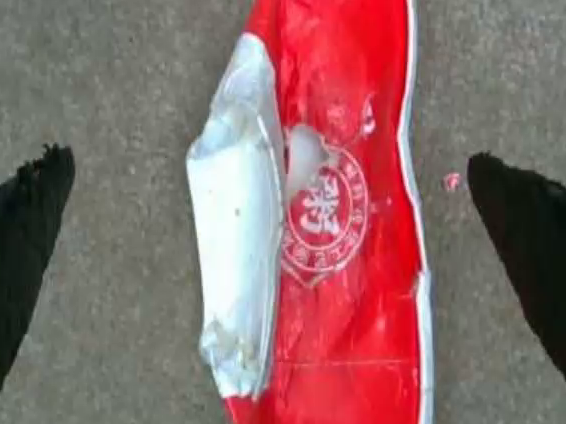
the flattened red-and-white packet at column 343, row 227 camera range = 195 mm
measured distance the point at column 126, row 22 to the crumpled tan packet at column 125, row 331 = Not in frame
